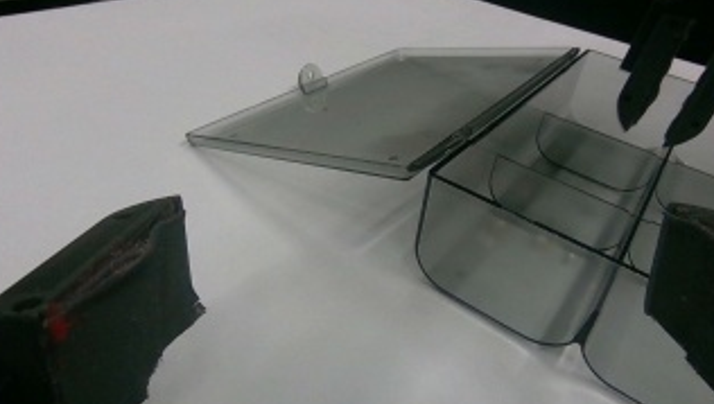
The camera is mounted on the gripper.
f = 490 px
The depth at point x=525, y=402 is 0.14 m.
The distance from point x=527, y=168 to the lid at pixel x=380, y=111 is 0.09 m.
From the camera's viewpoint, the closer of the lid at pixel x=380, y=111 and point x=86, y=305 is point x=86, y=305.
Between point x=527, y=168 and point x=204, y=183, the one lying at greater depth is point x=527, y=168.
In this image, the depth of point x=77, y=170 is roughly 0.21 m.
Point x=459, y=66 lies at roughly 0.35 m from the camera.
Point x=220, y=84 sits 0.29 m from the camera.
